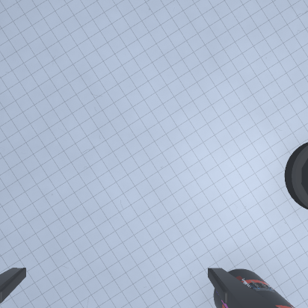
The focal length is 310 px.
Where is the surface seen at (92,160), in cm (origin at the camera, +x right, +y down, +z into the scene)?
(-7.6, 0.8, 38.1)

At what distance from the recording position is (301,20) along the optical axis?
0.406m

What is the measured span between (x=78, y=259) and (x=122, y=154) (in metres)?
0.140

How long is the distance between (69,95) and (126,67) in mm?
79

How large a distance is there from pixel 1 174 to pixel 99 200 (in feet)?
0.408

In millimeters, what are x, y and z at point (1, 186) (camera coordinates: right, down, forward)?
(-187, 40, 371)

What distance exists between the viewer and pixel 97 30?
1.265 feet

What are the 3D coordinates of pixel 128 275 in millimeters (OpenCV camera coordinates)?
(-32, 151, 381)

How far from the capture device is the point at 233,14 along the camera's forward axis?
15.74 inches

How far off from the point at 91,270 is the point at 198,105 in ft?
0.796

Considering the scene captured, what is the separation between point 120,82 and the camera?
1.267ft

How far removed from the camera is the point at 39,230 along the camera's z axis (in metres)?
0.374

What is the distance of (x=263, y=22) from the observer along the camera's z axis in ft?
1.321

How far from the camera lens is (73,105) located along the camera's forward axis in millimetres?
381

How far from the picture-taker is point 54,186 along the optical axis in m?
0.376

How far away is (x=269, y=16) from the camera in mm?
403
